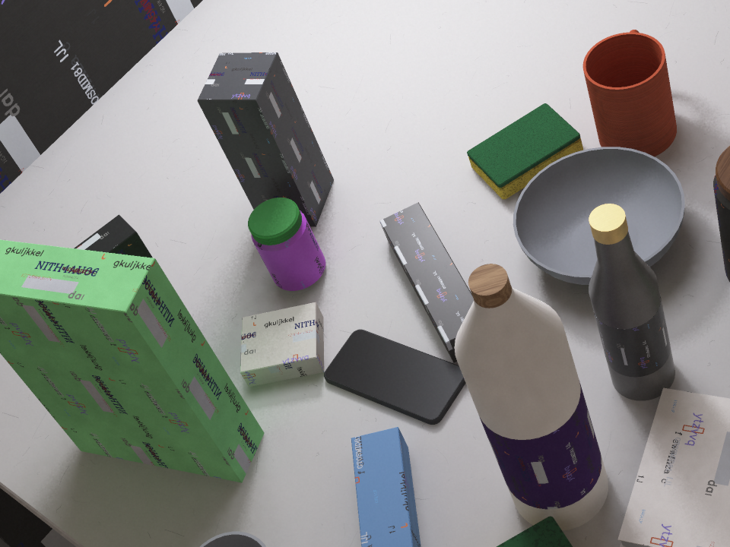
Operator: Which would the camera see as farther away: the box located at x=282, y=344 or the bottle located at x=628, y=310?
Robot: The box
Operator: How far away does the bowl located at x=587, y=187 sit from the point where this was shot?
Robot: 4.8 feet
Operator: How far does the camera sit from the jar located at x=286, y=244?
Robot: 4.7 feet
Operator: Depth estimate for the spot at pixel x=446, y=328, please.
Robot: 4.5 feet
Operator: how far between the bottle located at x=628, y=310 and the box located at x=282, y=344
Robot: 1.3 feet
Operator: What's the distance between the bowl located at x=587, y=187 and the spot at pixel x=706, y=269?
Robot: 0.5 feet
